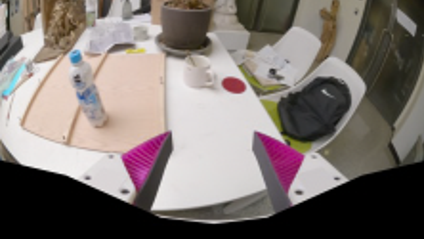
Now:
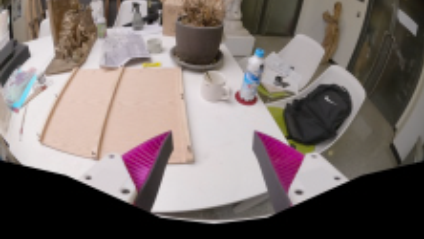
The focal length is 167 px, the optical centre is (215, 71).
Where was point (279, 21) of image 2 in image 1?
[275, 18]
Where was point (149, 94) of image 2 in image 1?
[128, 79]
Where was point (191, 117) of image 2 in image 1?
[170, 104]
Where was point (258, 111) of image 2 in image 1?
[247, 100]
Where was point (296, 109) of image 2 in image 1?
[292, 103]
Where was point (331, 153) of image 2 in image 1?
[328, 152]
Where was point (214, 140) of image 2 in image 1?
[194, 129]
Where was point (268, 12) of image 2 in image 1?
[264, 8]
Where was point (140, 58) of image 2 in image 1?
[124, 44]
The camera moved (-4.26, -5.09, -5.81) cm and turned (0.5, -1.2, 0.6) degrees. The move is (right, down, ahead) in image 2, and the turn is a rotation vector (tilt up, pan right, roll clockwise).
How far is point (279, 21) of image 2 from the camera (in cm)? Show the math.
Same point in image 1: (275, 18)
Lens distortion: too large to triangulate
Depth ≈ 364.7 cm
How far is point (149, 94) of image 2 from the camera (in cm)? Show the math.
Same point in image 1: (128, 79)
Lens distortion: too large to triangulate
Depth ≈ 58.7 cm
